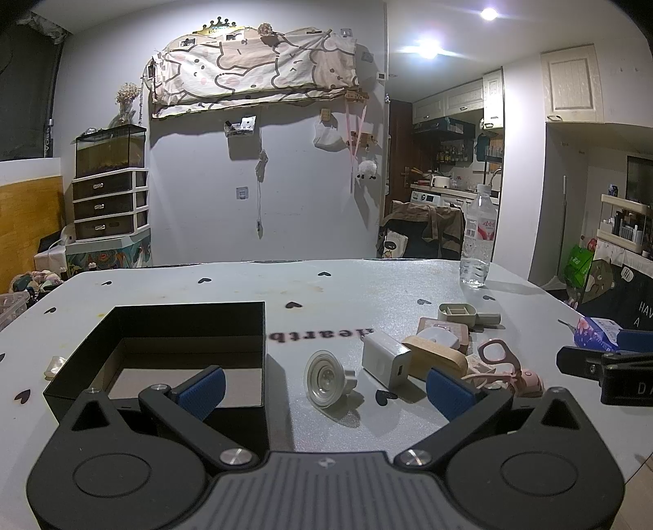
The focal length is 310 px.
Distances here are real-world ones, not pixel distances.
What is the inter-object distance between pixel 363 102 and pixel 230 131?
24.75 inches

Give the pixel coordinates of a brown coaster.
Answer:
(463, 334)

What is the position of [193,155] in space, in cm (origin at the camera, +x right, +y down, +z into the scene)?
(-61.7, -66.3, 121.1)

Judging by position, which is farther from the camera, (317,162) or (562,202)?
(562,202)

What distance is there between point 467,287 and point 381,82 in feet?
3.852

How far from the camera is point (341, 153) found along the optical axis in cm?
132.0

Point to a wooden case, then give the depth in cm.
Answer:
(435, 356), 31.5 cm

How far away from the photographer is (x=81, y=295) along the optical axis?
51.1 cm

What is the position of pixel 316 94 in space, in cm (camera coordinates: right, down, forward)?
(-4.5, -92.3, 116.1)

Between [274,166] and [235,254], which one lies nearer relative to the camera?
[274,166]

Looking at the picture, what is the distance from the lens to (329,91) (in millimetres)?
1161

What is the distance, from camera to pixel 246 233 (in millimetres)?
1396

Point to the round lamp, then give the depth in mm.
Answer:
[325, 379], 293 mm

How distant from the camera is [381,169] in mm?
1381

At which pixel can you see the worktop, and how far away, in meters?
(327, 285), 0.600 meters

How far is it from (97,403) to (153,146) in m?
1.515

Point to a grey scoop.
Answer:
(465, 313)

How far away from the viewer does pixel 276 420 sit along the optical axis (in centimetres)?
27.1

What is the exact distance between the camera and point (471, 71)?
1784 millimetres

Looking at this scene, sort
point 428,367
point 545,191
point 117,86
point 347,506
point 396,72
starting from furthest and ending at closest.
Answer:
1. point 396,72
2. point 545,191
3. point 117,86
4. point 428,367
5. point 347,506

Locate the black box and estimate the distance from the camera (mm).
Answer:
(163, 326), 329 mm

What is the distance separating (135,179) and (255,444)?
1.314 meters

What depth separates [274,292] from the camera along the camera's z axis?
56.7 cm
